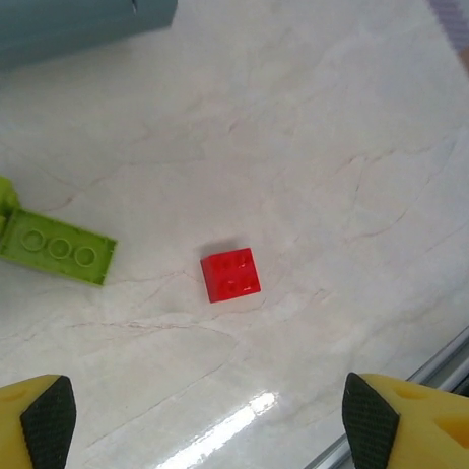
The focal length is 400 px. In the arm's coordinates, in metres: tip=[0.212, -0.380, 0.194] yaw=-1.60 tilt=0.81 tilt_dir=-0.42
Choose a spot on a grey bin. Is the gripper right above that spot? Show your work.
Grey bin: at (38, 30)
Going straight down, the gripper lands at: (105, 372)
Error right in the picture ≈ -0.057 m
Error up in the picture ≈ 0.188 m
Picture right, in the arm's axes = (cos(yaw), sin(yaw)) = (cos(-1.60), sin(-1.60)) = (-0.029, -1.000)
Picture up, in the arm's axes = (-sin(yaw), cos(yaw)) = (1.000, -0.029)
Move = error right * picture right + error up * picture up = -0.057 * (-0.029, -1.000) + 0.188 * (1.000, -0.029) = (0.190, 0.052) m
Goal = tip + move = (0.212, -0.380) + (0.190, 0.052) = (0.402, -0.328) m
Length of the move = sqrt(0.190^2 + 0.052^2) = 0.197 m
Lined up (within 0.02 m)? 0.197 >= 0.02, so no
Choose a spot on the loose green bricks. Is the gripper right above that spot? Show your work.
Loose green bricks: at (56, 246)
Going straight down, the gripper lands at: (105, 372)
Error right in the picture ≈ -0.034 m
Error up in the picture ≈ 0.074 m
Picture right, in the arm's axes = (cos(yaw), sin(yaw)) = (cos(-1.60), sin(-1.60)) = (-0.029, -1.000)
Picture up, in the arm's axes = (-sin(yaw), cos(yaw)) = (1.000, -0.029)
Move = error right * picture right + error up * picture up = -0.034 * (-0.029, -1.000) + 0.074 * (1.000, -0.029) = (0.075, 0.032) m
Goal = tip + move = (0.212, -0.380) + (0.075, 0.032) = (0.287, -0.348) m
Length of the move = sqrt(0.075^2 + 0.032^2) = 0.082 m
Lined up (within 0.02 m)? 0.082 >= 0.02, so no
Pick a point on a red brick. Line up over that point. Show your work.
Red brick: at (230, 274)
Going straight down, the gripper lands at: (105, 372)
Error right in the picture ≈ 0.076 m
Error up in the picture ≈ 0.062 m
Picture right, in the arm's axes = (cos(yaw), sin(yaw)) = (cos(-1.60), sin(-1.60)) = (-0.029, -1.000)
Picture up, in the arm's axes = (-sin(yaw), cos(yaw)) = (1.000, -0.029)
Move = error right * picture right + error up * picture up = 0.076 * (-0.029, -1.000) + 0.062 * (1.000, -0.029) = (0.060, -0.078) m
Goal = tip + move = (0.212, -0.380) + (0.060, -0.078) = (0.272, -0.458) m
Length of the move = sqrt(0.060^2 + (-0.078)^2) = 0.098 m
Already lined up (within 0.02 m)? 0.098 >= 0.02, so no
